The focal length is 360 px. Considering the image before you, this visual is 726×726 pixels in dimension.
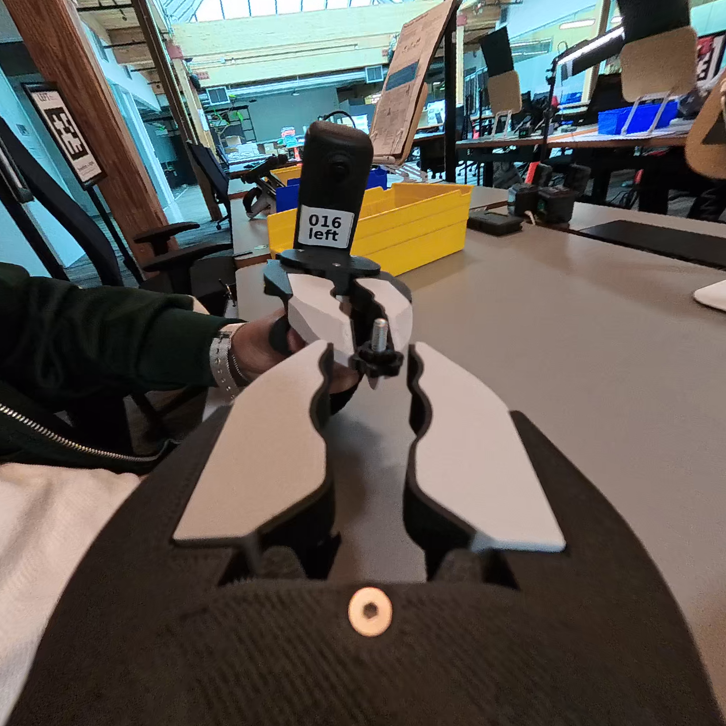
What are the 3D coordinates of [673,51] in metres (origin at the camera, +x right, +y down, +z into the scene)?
(1.255, -1.260, 1.415)

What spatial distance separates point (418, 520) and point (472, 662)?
2.9 cm

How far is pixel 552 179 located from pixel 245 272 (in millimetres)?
2955

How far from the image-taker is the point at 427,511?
0.230 ft

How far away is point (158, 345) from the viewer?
1.082 ft

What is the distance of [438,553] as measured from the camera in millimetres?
73

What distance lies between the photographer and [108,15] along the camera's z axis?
16.578 feet

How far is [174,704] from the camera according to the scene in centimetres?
4.2

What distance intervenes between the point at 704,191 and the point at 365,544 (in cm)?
207.3

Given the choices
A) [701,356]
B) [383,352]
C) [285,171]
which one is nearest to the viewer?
[383,352]

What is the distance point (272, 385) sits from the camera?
0.103 metres

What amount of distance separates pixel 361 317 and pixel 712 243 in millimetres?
583

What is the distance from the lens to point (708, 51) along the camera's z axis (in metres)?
1.961

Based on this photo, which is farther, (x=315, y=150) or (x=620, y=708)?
(x=315, y=150)

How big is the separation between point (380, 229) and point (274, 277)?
336 mm

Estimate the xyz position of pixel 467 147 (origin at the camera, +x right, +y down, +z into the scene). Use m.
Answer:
(0.843, -1.729, 2.851)

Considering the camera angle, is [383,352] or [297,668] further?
[383,352]

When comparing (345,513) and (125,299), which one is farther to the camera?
(125,299)

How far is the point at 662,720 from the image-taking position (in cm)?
4.1

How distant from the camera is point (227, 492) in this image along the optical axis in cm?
7.2

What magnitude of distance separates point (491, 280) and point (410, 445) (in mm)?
332

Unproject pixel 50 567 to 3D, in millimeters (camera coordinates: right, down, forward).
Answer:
(-163, 107, 190)

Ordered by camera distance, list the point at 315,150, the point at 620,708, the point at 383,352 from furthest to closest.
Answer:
the point at 315,150 → the point at 383,352 → the point at 620,708
